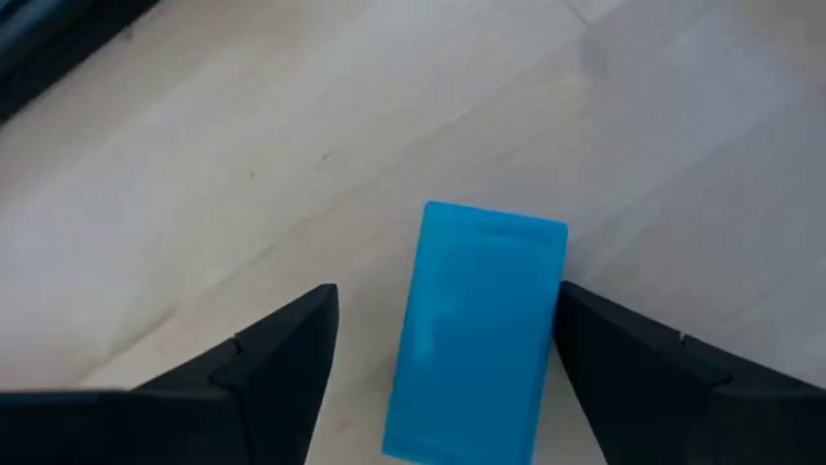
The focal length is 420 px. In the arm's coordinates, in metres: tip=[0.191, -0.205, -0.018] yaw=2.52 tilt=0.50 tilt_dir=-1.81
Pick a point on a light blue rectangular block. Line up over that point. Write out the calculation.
Light blue rectangular block: pixel (462, 412)
Where the gripper would land: (451, 300)
Offset right in the image: about 0.004 m
Offset up in the image: about -0.022 m
Image right, in the arm's axes = (cos(yaw), sin(yaw)) = (cos(2.52), sin(2.52)) = (-0.813, 0.582)
Image up, in the arm's axes = (-sin(yaw), cos(yaw)) = (-0.582, -0.813)
Move = offset right * image right + offset up * image up = 0.004 * (-0.813, 0.582) + (-0.022) * (-0.582, -0.813) = (0.010, 0.020) m
Target = tip + move = (0.191, -0.205) + (0.010, 0.020) = (0.201, -0.185) m
Distance to move = sqrt(0.010^2 + 0.020^2) = 0.022 m
Lined up before the move (within 0.02 m)? 0.022 >= 0.02, so no
